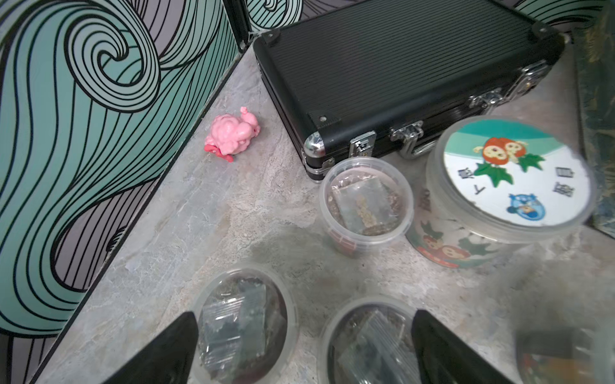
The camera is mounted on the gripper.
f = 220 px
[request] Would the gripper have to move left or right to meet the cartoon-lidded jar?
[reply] I'm going with right.
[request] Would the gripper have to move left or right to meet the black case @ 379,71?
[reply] I'm going with right.
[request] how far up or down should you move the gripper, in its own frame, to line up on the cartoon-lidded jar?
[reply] Looks like 3.5 centimeters up.
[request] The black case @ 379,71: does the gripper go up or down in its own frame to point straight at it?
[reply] The gripper should go up.
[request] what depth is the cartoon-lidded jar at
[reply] Estimated at 12.2 centimeters.
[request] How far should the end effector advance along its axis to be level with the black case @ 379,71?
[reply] 19.2 centimeters ahead.
